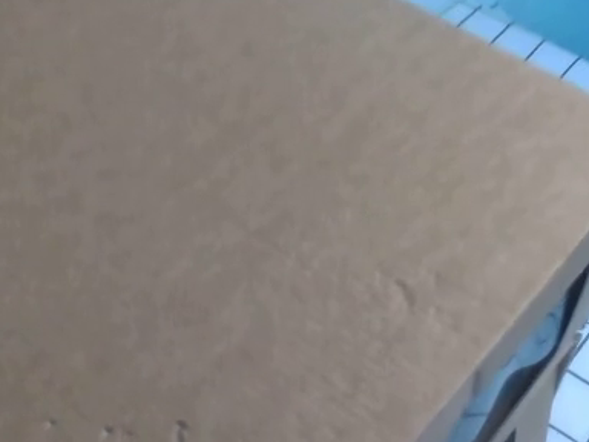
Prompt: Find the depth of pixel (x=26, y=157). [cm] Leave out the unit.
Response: 35.5

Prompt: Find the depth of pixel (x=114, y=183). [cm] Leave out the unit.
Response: 34.8

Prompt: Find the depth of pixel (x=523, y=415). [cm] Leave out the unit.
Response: 43.6

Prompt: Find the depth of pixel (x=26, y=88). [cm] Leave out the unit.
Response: 37.9

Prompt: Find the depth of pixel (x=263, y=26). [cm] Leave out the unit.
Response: 41.1

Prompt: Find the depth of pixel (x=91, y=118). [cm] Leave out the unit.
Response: 36.9

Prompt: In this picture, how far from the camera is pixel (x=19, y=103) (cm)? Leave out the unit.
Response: 37.3

